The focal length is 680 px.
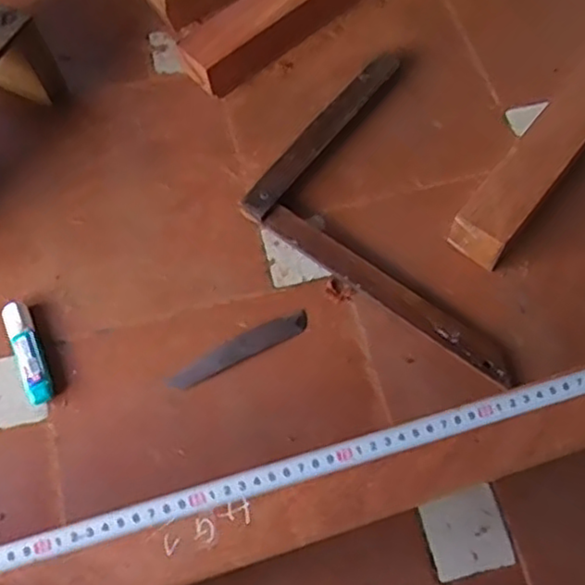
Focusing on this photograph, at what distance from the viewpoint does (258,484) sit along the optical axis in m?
0.448

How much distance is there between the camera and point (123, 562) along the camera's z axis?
488mm

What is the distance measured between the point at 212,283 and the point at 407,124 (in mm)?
290

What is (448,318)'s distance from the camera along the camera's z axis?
2.140 ft

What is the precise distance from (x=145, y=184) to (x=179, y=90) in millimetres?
134

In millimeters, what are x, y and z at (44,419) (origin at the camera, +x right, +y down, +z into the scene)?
(-231, 119, 649)

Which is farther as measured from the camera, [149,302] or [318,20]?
[318,20]

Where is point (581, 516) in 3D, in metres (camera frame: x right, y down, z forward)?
(0.248, 0.192, 0.578)

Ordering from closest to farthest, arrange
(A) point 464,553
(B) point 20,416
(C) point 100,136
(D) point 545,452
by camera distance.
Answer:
(D) point 545,452 < (A) point 464,553 < (B) point 20,416 < (C) point 100,136

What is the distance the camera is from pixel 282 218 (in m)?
0.705

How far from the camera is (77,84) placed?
2.620 feet

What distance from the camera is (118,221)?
71.7cm

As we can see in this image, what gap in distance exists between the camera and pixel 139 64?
2.661 feet

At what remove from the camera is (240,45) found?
74.2cm

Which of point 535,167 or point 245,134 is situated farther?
point 245,134

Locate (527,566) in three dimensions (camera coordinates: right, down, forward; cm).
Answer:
(19.7, 22.9, 56.6)

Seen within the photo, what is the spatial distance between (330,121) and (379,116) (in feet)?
0.253

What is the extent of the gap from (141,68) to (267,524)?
1.831ft

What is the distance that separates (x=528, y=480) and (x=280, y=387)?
0.234m

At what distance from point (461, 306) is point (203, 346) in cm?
25.4

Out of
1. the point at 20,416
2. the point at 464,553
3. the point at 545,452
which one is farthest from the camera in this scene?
the point at 20,416

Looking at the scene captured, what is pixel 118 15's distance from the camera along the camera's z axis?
84.7 cm

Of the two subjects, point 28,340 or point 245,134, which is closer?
point 28,340
